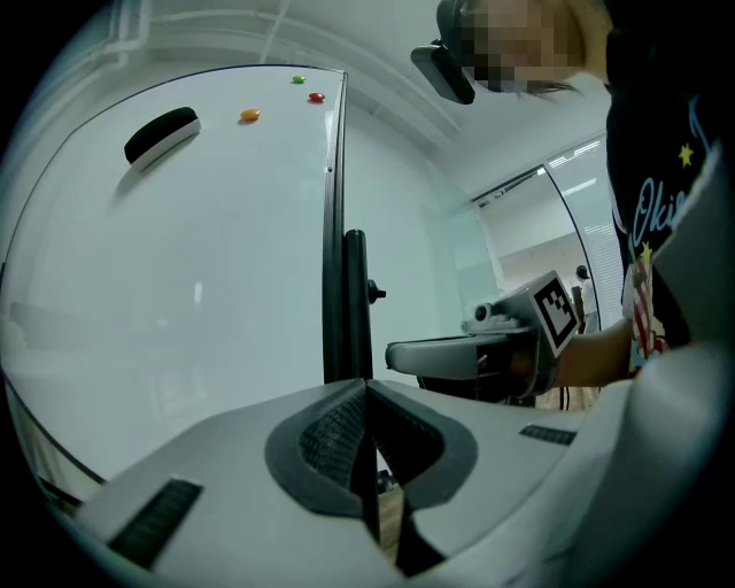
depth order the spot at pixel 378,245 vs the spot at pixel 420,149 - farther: the spot at pixel 420,149
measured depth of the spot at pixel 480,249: 146.1 centimetres
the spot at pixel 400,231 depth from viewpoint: 125.2 centimetres
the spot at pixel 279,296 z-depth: 68.6 centimetres
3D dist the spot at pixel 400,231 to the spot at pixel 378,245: 29.1 centimetres
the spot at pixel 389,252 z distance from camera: 113.1 centimetres
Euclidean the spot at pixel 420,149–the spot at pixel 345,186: 194.4 centimetres
